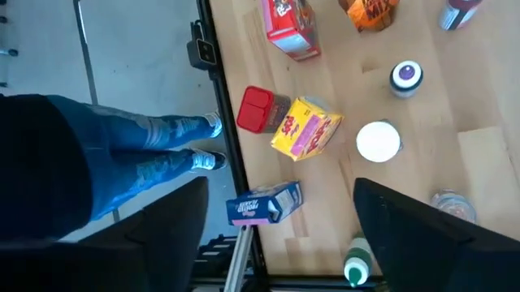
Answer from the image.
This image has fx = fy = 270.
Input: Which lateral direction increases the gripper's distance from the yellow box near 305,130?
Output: Left.
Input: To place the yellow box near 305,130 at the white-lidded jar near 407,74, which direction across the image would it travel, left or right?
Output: Right.
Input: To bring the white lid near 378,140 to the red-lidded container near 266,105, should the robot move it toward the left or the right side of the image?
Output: Left.
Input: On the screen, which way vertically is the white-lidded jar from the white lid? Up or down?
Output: Up.
